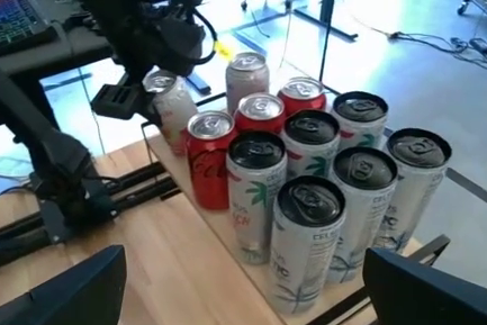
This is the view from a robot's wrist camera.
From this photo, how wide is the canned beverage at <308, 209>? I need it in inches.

About 2.1 inches.

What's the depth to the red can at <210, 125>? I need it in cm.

About 42.4 centimeters.

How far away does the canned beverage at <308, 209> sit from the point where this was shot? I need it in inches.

About 11.3 inches.

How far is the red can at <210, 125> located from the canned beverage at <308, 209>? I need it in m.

About 0.184 meters.

